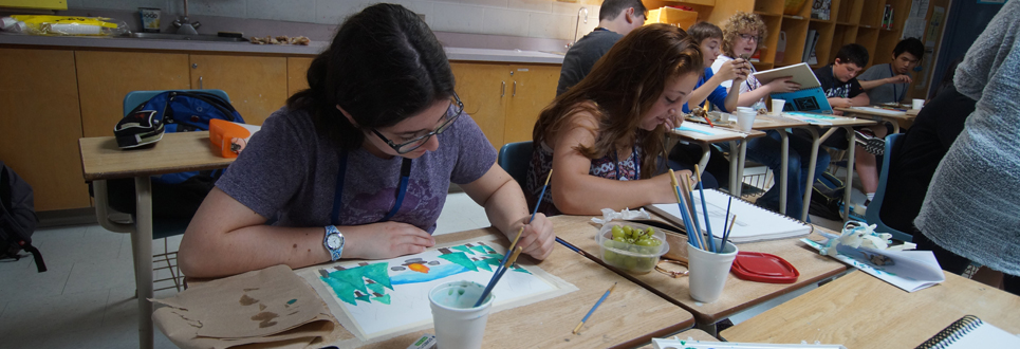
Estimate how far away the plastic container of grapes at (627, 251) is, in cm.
99.0
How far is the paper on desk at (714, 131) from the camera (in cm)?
272.2
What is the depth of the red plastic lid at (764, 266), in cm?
103.0
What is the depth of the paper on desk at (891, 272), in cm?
105.3
